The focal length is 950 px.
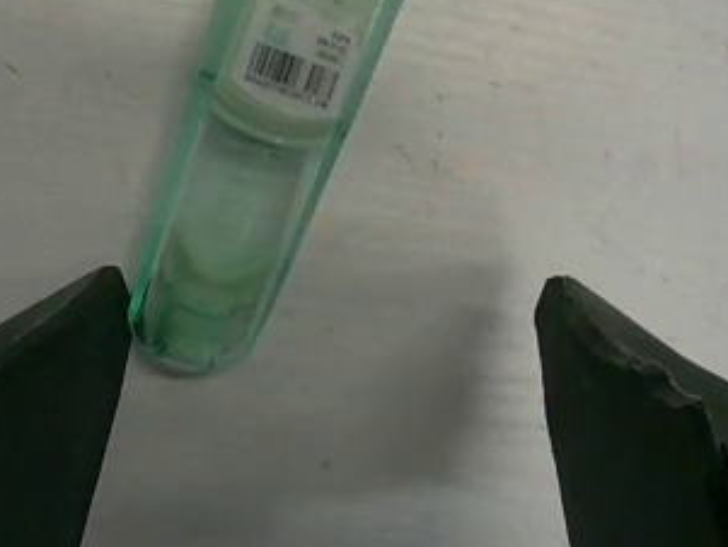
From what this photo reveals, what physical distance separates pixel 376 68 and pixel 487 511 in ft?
0.264

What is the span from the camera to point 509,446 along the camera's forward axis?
0.170 m

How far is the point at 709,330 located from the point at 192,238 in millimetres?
94

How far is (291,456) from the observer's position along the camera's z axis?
0.535ft

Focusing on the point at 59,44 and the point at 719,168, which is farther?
the point at 719,168

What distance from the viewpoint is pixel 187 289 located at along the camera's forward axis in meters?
0.150

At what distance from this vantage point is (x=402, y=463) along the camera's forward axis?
0.548 feet

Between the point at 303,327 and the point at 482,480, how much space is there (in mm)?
43

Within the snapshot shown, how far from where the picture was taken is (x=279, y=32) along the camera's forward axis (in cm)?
13.6

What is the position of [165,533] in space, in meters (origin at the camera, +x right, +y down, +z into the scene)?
(-0.033, 0.043, 0.162)

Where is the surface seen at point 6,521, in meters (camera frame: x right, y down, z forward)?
(-0.038, 0.026, 0.104)

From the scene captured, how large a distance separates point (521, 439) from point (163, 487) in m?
0.062

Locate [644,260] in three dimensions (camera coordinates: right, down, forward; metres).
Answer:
(0.050, -0.003, 0.168)

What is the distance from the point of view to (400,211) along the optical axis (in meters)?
0.157

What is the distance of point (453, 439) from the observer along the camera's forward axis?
0.168 meters

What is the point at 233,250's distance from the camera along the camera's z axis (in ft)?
0.492

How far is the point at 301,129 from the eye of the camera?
14.5 cm

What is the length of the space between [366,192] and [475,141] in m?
0.020

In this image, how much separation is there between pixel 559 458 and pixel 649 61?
0.227ft
